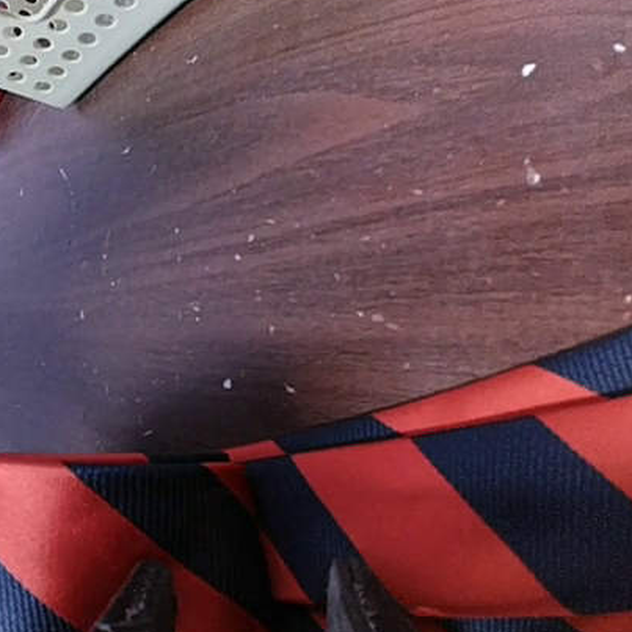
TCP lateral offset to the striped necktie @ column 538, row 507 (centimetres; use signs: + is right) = 4.8
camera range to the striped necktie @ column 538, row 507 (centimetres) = 7.4
